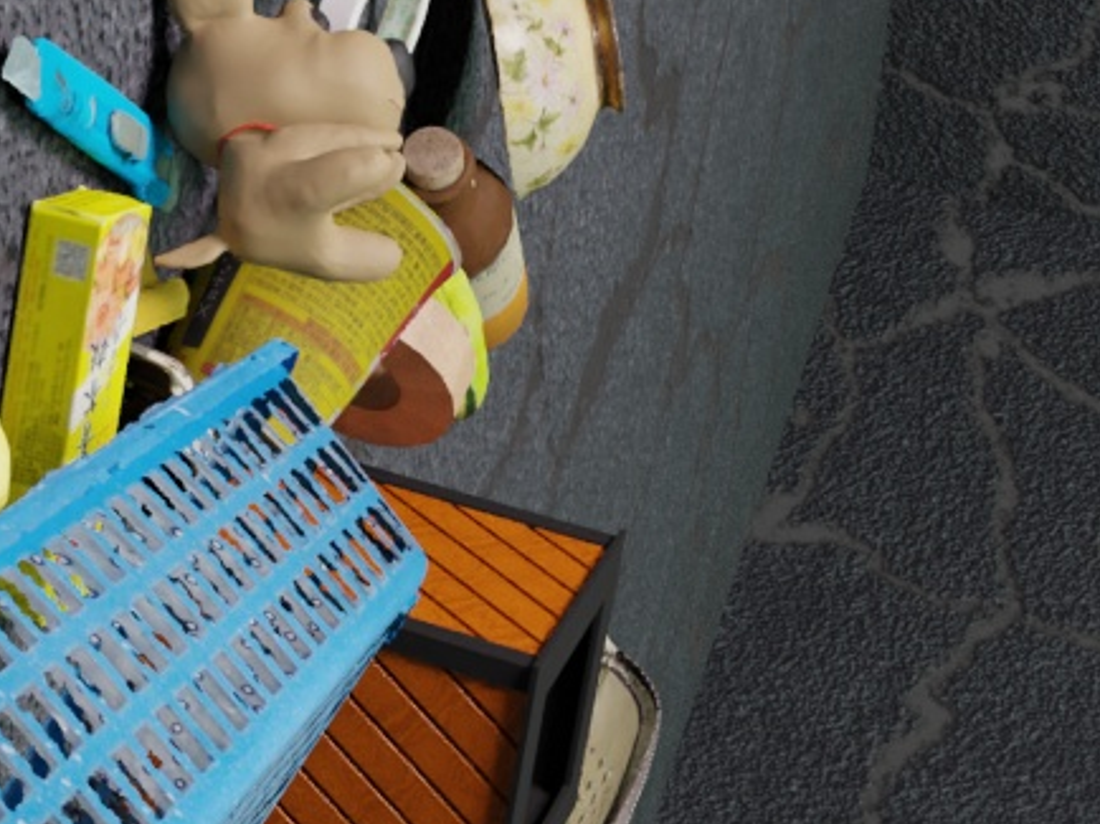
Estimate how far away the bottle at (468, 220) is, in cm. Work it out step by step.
Edges: (416, 129), (517, 330)
Actual size across the view ≈ 11.3 cm
Apparent size = √((517 − 416)² + (330 − 129)²) = 225 px
Focal length ≈ 2330 px
Depth = focal length × actual size / apparent size = 2330 × 11.3 / 225 = 117.0 cm
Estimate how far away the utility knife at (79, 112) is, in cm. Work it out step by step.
Edges: (6, 47), (177, 182)
Actual size across the view ≈ 7.5 cm
Apparent size = √((177 − 6)² + (182 − 47)²) = 218 px
Depth = focal length × actual size / apparent size = 2330 × 7.5 / 218 = 80.2 cm
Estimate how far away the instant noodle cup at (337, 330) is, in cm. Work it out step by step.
Edges: (172, 349), (486, 349)
Actual size across the view ≈ 12.6 cm
Apparent size = 486 − 172 = 314 px
Depth = focal length × actual size / apparent size = 2330 × 12.6 / 314 = 93.5 cm
